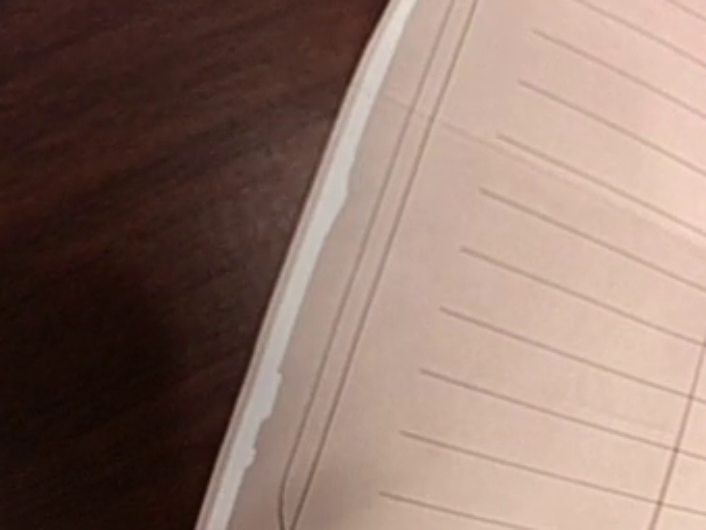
Tell me how far into the scene the spot at pixel (628, 71) sits, measured from the camera. Use centimetres. No need to be exact. -> 14
Work out how far the spot at pixel (300, 512) is from the camera's viewpoint. Use centimetres. No need to be exact. -> 12
I'd like the distance from the camera to the spot at pixel (316, 177). Use centimetres. No need to be exact. -> 13
What is the distance between the camera and the spot at pixel (511, 358) (centimetres)? No need to be exact. -> 13
Give me the depth of the spot at pixel (516, 296). Use centimetres. No need to be exact. -> 13
Camera distance of the spot at pixel (117, 208) (centimetres)? No need to be exact. -> 12
How far does the camera sit from the spot at pixel (399, 179) (centimetres)? No need to be exact. -> 13
